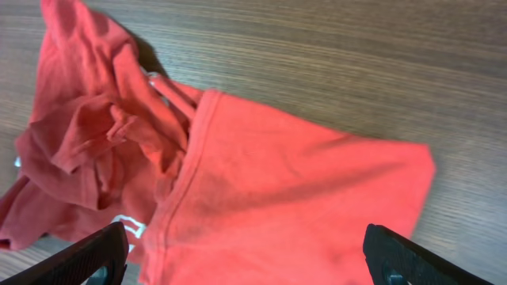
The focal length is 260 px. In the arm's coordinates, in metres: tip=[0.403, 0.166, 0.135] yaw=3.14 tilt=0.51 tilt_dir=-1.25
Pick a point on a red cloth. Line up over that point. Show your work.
Red cloth: at (254, 189)
Spot straight below the gripper: (278, 188)
Gap right in the picture ≈ -0.022 m
Gap up in the picture ≈ -0.001 m
Picture right, in the arm's axes = (cos(yaw), sin(yaw)) = (cos(3.14), sin(3.14)) = (-1.000, 0.002)
Picture up, in the arm's axes = (-sin(yaw), cos(yaw)) = (-0.002, -1.000)
Move = gap right × picture right + gap up × picture up = -0.022 × (-1.000, 0.002) + (-0.001) × (-0.002, -1.000) = (0.022, 0.001) m
Goal = tip + move = (0.403, 0.166) + (0.022, 0.001) = (0.425, 0.167) m
Distance to move = √(0.022² + 0.001²) = 0.022 m
Lined up to begin with (within 0.02 m)? 0.022 ≥ 0.02, so no
